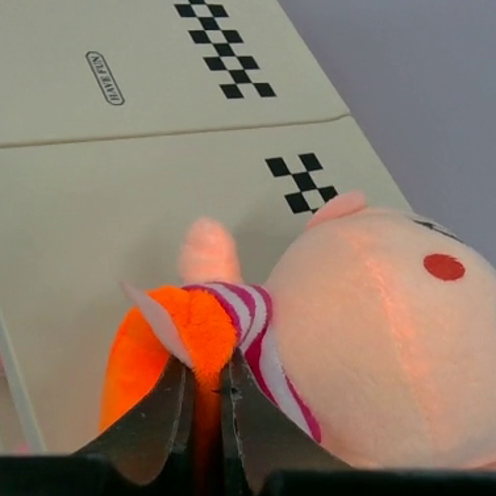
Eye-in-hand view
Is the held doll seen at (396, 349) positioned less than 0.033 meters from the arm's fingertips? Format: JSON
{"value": false}

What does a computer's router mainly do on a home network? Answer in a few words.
Directs traffic between devices and the internet

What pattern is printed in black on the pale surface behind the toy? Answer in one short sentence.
It has a black checkered pattern.

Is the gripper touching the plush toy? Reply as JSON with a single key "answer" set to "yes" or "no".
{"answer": "yes"}

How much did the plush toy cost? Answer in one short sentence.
The photo doesn't show the plush toy's price, so I can't tell.

